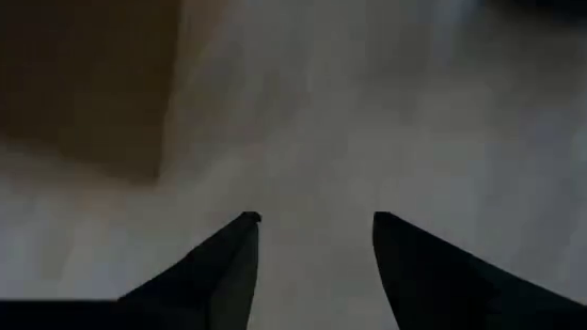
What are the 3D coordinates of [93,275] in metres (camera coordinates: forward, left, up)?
(0.233, 0.139, -0.076)

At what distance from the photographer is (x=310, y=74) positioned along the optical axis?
0.237 m

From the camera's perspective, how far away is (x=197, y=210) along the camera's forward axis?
23.0cm

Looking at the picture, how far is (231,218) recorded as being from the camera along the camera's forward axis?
0.225 meters

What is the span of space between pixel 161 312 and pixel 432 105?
212 mm

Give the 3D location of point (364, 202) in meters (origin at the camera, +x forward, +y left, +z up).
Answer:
(0.212, -0.043, -0.023)

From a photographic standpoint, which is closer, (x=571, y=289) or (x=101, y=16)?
(x=571, y=289)

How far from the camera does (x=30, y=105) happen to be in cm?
27.4

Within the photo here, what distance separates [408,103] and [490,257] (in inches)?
4.00

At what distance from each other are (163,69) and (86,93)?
6.7cm

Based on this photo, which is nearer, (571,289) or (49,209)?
(571,289)

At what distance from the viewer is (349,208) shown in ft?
0.699

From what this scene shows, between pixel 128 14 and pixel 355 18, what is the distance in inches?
7.14

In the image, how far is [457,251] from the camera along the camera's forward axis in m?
0.077

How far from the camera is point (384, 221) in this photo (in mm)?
98

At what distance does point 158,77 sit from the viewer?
0.257 meters

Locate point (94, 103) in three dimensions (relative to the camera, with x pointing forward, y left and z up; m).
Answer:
(0.262, 0.155, 0.048)

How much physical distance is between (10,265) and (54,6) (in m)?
0.216

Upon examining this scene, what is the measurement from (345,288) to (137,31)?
9.65 inches

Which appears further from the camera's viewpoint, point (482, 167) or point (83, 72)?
point (83, 72)

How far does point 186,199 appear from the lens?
233mm
